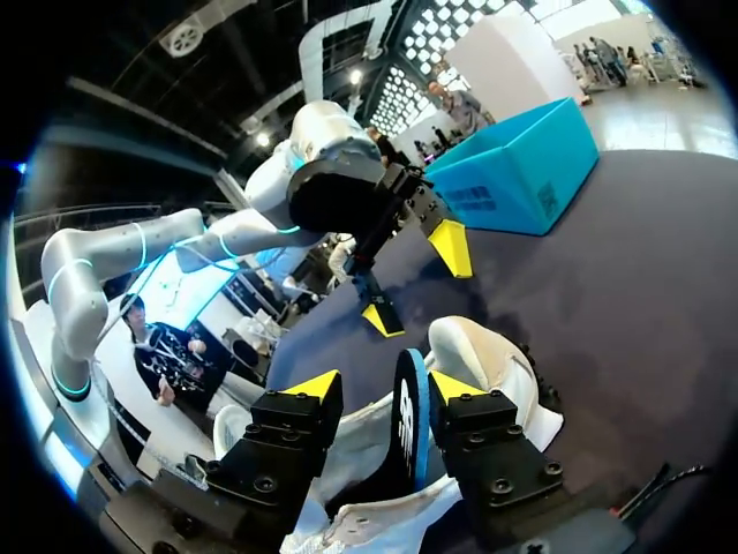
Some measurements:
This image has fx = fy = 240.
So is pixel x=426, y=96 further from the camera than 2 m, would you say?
Yes
